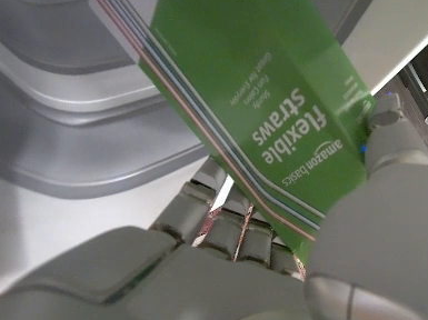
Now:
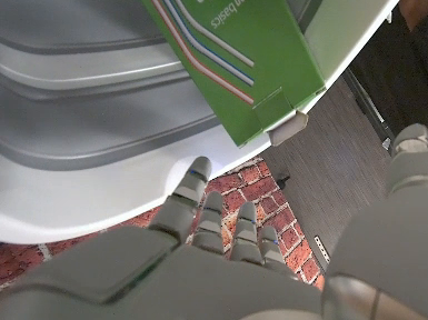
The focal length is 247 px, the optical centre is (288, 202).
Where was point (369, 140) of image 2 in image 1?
[411, 118]
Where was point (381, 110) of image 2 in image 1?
[425, 80]
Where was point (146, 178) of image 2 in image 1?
hidden
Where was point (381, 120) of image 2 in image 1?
[423, 90]
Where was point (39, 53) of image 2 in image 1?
[77, 74]
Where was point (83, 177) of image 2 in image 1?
[124, 199]
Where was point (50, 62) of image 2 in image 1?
[88, 82]
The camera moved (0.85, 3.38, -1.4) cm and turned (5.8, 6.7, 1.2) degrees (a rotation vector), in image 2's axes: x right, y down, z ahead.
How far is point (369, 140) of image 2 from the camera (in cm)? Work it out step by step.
In image 1: (411, 118)
Lens distortion: small, but non-square pixels can throw off triangulation
Depth by eye ~ 163.7 cm
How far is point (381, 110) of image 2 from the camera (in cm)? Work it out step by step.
In image 1: (425, 80)
Lens distortion: small, but non-square pixels can throw off triangulation
Depth by eye ~ 142.5 cm
